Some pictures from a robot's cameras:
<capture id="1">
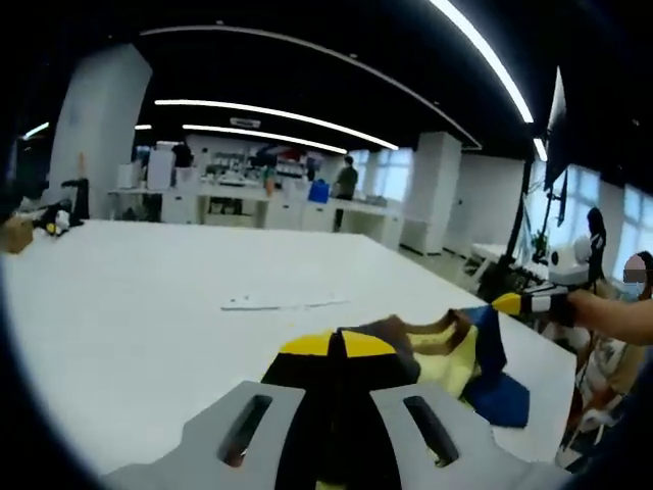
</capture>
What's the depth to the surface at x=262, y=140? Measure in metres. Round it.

5.0 m.

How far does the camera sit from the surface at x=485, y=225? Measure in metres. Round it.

3.5 m.

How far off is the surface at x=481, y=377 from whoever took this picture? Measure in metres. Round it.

0.2 m.

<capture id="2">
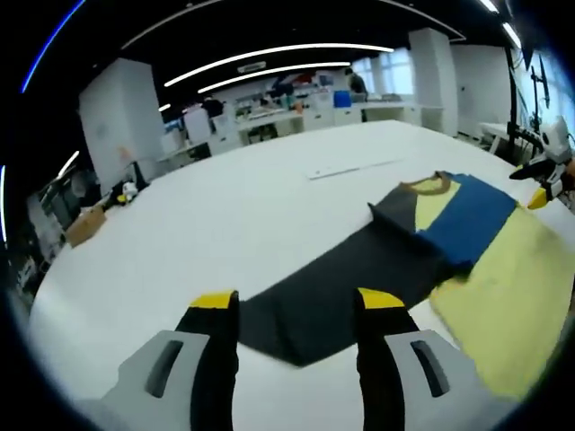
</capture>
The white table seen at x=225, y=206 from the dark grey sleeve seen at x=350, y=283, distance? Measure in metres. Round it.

0.3 m.

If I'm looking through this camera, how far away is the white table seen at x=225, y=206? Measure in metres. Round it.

0.4 m.

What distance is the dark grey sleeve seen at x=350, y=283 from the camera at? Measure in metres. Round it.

0.2 m.

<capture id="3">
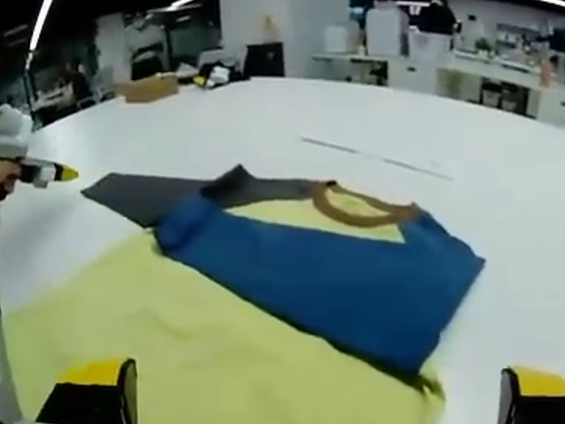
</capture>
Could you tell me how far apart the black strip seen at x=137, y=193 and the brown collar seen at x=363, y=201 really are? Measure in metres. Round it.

0.3 m.

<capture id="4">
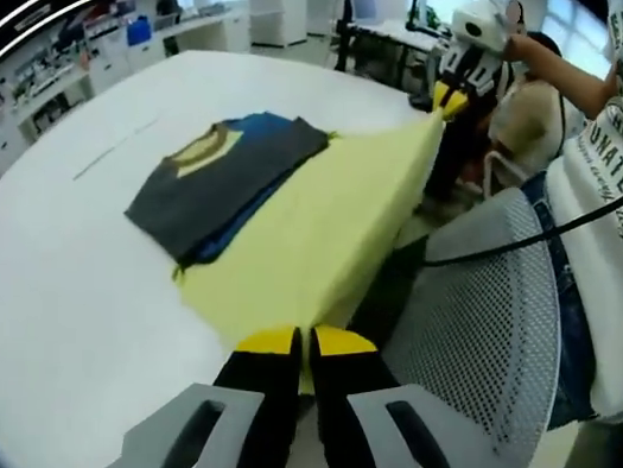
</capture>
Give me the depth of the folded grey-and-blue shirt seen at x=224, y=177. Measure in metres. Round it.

0.3 m.

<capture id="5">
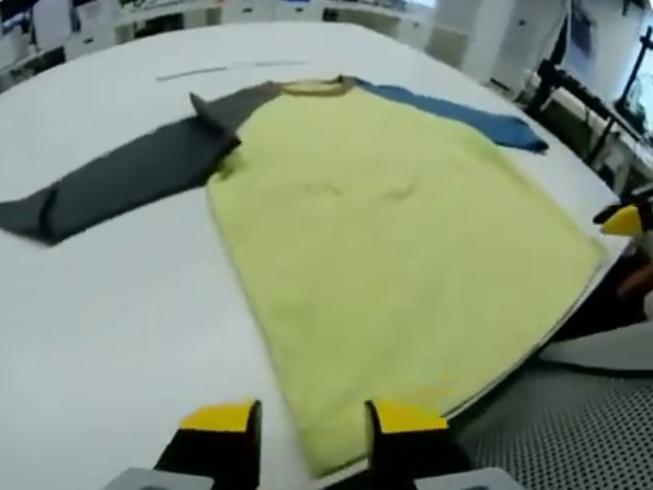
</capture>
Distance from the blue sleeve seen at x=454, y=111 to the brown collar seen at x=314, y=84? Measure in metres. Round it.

0.2 m.

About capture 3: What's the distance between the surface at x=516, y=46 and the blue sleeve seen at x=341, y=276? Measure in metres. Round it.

5.6 m.

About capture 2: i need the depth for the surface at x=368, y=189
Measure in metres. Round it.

0.4 m.

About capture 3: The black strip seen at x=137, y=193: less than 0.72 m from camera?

Yes.

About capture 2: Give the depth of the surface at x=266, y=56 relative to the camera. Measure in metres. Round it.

3.8 m.

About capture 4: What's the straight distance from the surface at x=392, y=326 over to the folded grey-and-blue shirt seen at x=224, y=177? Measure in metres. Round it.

0.3 m.

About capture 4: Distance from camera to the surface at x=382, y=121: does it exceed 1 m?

No.

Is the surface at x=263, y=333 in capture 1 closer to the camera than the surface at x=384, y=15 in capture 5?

Yes.

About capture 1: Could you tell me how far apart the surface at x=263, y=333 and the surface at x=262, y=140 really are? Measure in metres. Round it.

5.8 m.

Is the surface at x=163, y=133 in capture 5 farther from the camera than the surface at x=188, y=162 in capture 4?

No.

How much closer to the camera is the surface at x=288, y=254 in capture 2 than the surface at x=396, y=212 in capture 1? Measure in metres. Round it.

3.0 m.

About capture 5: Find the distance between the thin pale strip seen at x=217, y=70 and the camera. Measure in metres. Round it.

0.5 m.

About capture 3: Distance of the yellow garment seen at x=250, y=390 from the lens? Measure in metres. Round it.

0.2 m.

